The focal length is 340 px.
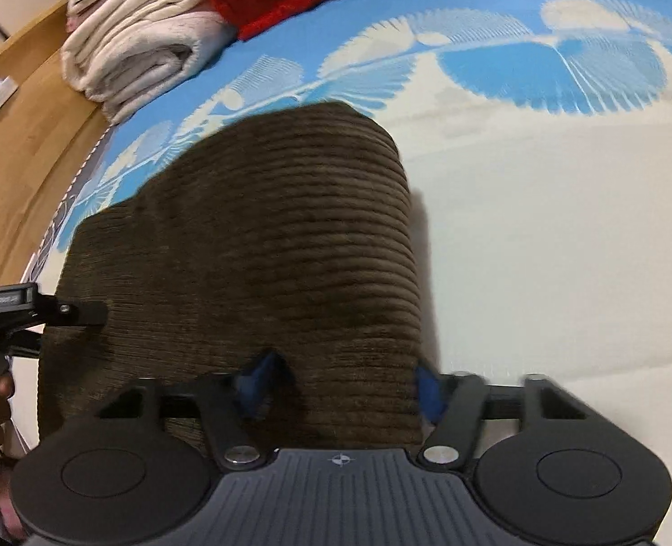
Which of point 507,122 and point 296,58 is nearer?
point 507,122

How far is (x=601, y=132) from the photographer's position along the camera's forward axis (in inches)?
7.33

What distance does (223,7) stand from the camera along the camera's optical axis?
587mm

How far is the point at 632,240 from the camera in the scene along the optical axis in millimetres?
143

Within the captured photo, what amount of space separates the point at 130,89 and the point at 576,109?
1104mm

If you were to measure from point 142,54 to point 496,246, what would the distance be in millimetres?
998

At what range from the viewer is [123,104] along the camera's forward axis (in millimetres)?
848

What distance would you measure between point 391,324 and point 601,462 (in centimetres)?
8.9

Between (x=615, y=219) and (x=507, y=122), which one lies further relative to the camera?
(x=507, y=122)

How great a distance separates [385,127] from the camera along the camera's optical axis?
289 mm

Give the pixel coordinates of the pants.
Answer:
[264,254]

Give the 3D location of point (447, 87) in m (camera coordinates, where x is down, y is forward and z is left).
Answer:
(-0.184, 0.284, -0.108)

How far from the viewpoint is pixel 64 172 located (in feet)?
2.70

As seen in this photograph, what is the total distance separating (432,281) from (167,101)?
856 mm

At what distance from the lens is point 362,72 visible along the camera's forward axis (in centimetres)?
36.3

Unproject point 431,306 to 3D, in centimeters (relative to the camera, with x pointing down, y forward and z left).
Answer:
(1.9, 18.3, -5.4)

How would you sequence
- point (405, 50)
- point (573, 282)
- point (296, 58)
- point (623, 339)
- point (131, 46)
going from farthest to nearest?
point (131, 46), point (296, 58), point (405, 50), point (573, 282), point (623, 339)

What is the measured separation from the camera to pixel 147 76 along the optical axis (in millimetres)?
741
